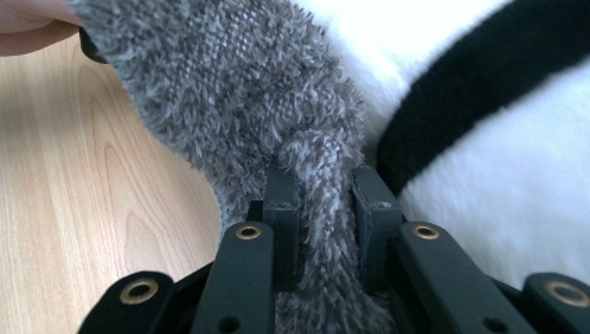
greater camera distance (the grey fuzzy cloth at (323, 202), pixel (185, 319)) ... the grey fuzzy cloth at (323, 202)
